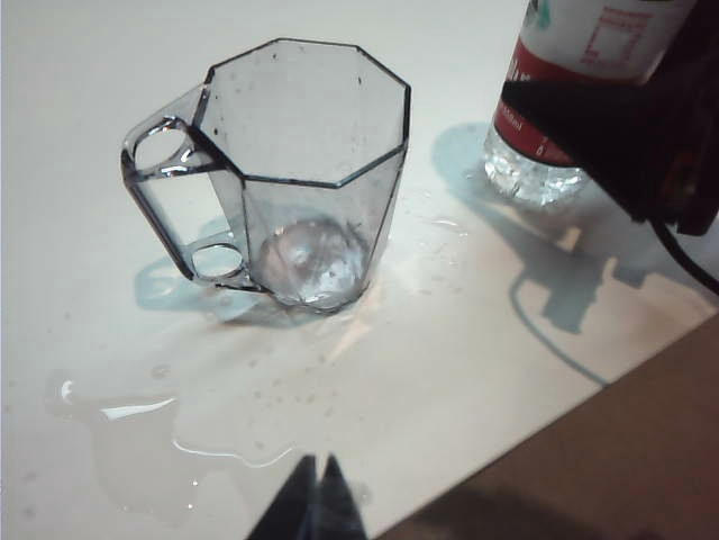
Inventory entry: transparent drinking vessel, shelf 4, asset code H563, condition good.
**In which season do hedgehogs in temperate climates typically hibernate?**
Hedgehogs in temperate climates typically hibernate during winter.

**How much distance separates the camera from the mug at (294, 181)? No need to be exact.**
17 centimetres

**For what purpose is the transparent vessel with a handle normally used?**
Drinking beverages

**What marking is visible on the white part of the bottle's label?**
The white part of the label bears a red, roughly square outline design.

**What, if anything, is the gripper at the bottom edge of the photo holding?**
The gripper at the bottom edge is not holding anything.

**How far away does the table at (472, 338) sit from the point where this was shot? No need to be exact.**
25 centimetres

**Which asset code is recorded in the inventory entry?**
The recorded asset code is H563.

